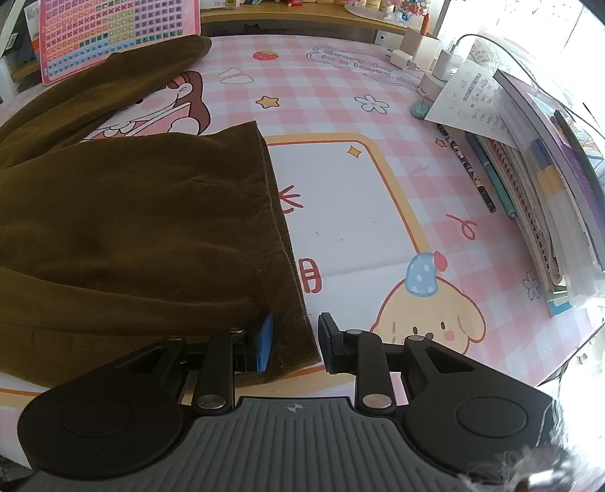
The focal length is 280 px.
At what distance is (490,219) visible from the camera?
0.771 feet

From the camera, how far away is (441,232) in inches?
8.55

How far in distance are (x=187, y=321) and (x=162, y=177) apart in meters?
0.117

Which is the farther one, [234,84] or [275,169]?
[234,84]

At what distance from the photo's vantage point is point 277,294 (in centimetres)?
14.4

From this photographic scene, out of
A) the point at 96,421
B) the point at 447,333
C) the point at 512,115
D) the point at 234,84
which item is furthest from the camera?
the point at 234,84

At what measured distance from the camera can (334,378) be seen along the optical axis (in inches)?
5.83

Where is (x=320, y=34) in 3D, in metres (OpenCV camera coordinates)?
(0.068, -0.531, 0.535)

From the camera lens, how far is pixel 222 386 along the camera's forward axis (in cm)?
6.2

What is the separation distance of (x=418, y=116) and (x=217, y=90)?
0.243m

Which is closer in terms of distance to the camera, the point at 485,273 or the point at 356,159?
the point at 485,273

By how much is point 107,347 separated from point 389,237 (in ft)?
0.673

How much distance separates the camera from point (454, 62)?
28.6 centimetres

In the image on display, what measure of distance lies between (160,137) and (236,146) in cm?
6.5

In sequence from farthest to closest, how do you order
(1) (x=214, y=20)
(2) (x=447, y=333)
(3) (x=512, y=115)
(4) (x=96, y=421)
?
(1) (x=214, y=20)
(3) (x=512, y=115)
(2) (x=447, y=333)
(4) (x=96, y=421)

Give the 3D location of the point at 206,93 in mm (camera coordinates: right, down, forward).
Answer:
(-99, -181, 276)

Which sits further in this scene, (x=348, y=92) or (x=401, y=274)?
(x=348, y=92)

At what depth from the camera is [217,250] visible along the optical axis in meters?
0.152

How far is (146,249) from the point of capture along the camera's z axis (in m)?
0.150

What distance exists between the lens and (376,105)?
29.9 centimetres

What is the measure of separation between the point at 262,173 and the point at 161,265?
98 mm

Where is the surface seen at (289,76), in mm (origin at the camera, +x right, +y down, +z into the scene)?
(-4, -223, 309)

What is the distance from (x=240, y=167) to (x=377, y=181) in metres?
0.119
